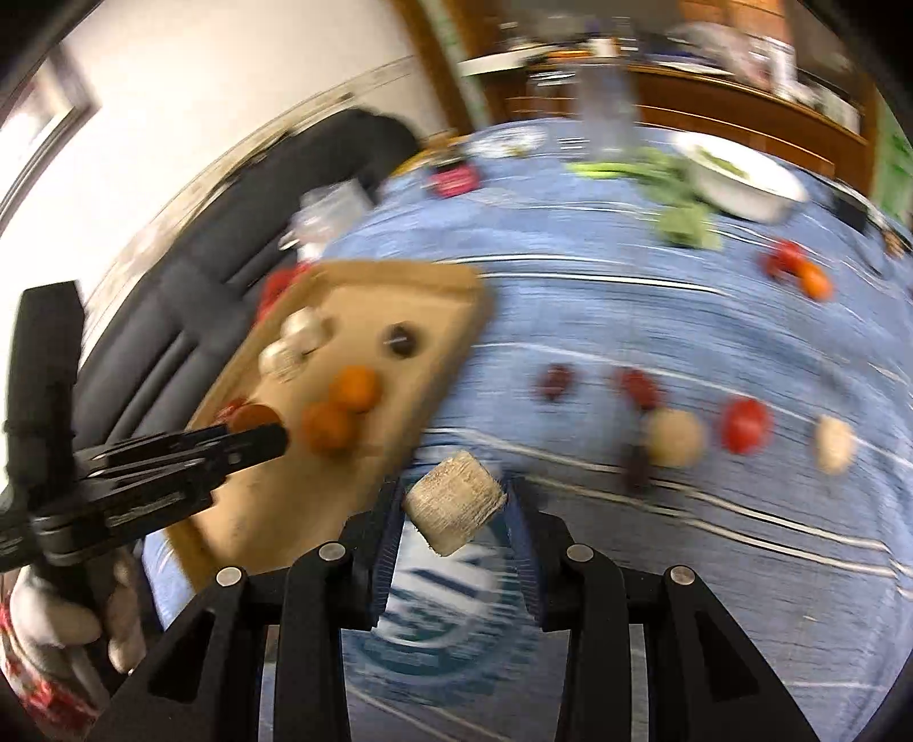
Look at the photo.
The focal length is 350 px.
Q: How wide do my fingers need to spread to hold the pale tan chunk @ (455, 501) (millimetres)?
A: 30 mm, roughly.
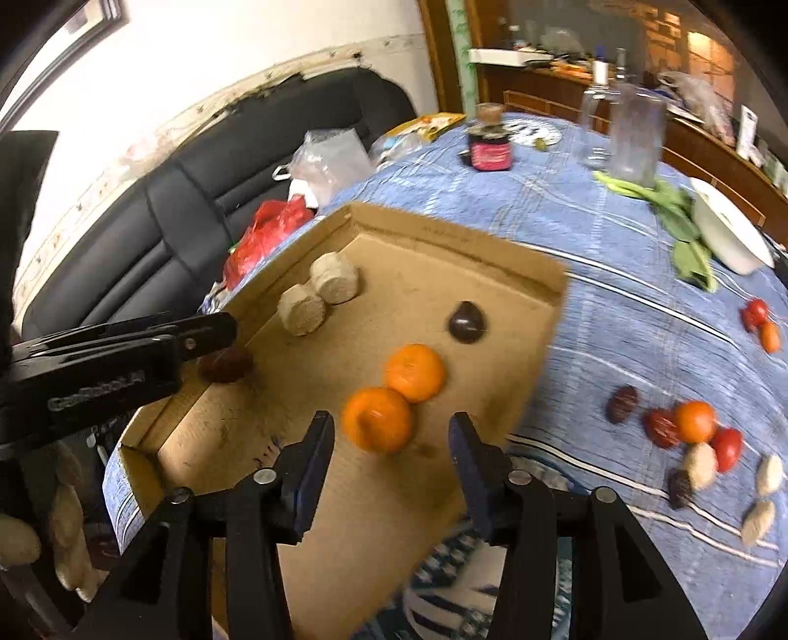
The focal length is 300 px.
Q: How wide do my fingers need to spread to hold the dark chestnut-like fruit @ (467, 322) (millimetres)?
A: 25 mm, roughly.
